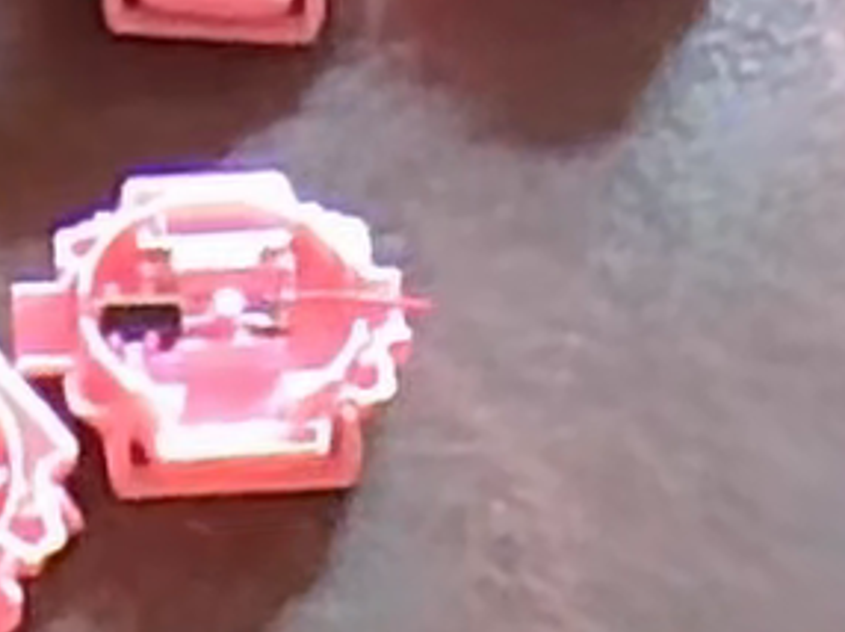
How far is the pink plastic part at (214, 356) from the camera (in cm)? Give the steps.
Opposite edges: (9, 307), (422, 307)
True size ≈ 6.0 cm
Size in pixels = 422 - 9 = 413 px
Focal length ≈ 2230 px
Distance = focal length × true size / size in pixels = 2230 × 6.0 / 413 = 32.4 cm
